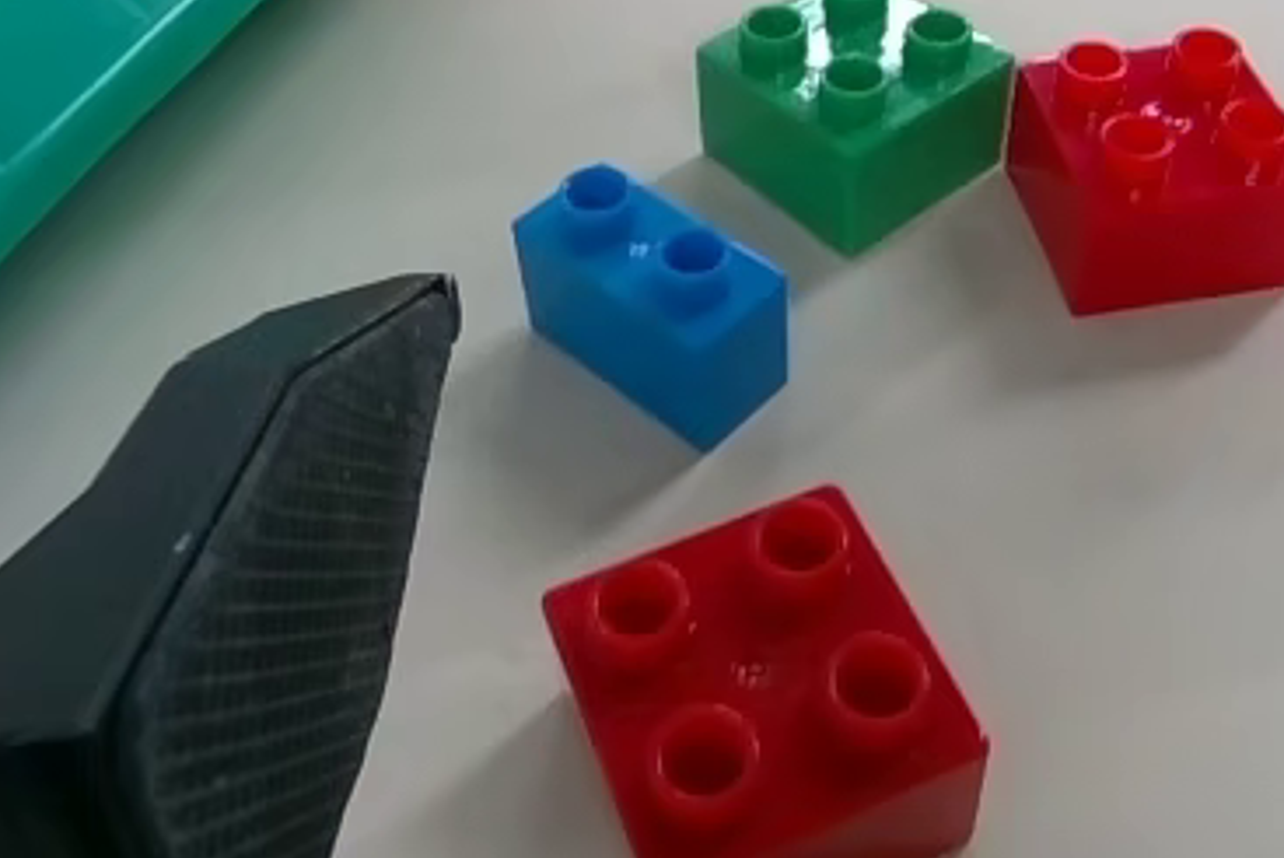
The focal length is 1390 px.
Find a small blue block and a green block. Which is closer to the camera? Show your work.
Small blue block: pixel (652, 306), depth ≈ 16.4 cm
Green block: pixel (855, 106), depth ≈ 18.6 cm
Compare the depths: 16.4 < 18.6
Closer to the camera: small blue block
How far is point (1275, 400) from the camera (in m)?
0.17
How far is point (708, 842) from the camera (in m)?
0.11
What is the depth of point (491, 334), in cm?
18.7
